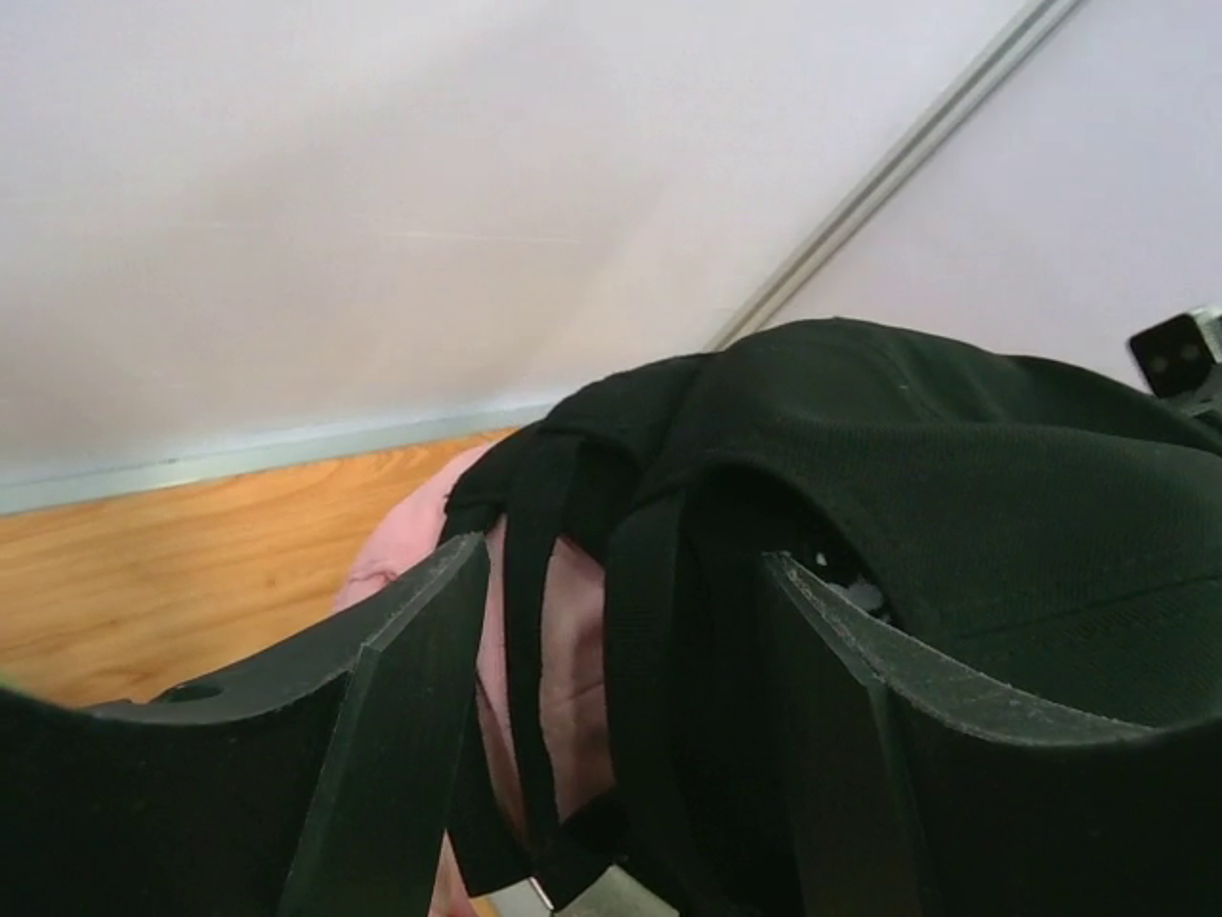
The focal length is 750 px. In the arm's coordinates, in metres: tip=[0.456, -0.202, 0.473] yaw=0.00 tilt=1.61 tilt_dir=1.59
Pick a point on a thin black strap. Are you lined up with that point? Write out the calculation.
Thin black strap: at (566, 868)
Where the gripper would land if it went straight down: (592, 584)
Gap right in the picture ≈ 0.014 m (measured in the arm's xy plane; from this camera angle, the point appears left of the landing spot)
Gap up in the picture ≈ -0.046 m
Picture right, in the arm's axes = (cos(yaw), sin(yaw)) = (cos(0.00), sin(0.00)) = (1.000, 0.000)
Picture up, in the arm's axes = (-sin(yaw), cos(yaw)) = (0.000, 1.000)
Move = gap right × picture right + gap up × picture up = 0.014 × (1.000, 0.000) + (-0.046) × (0.000, 1.000) = (0.014, -0.046) m
New position = tip + move = (0.456, -0.202) + (0.014, -0.046) = (0.470, -0.248) m
Length of the move = √(0.014² + (-0.046)²) = 0.048 m
Lined up (within 0.02 m)? 0.048 ≥ 0.02, so no
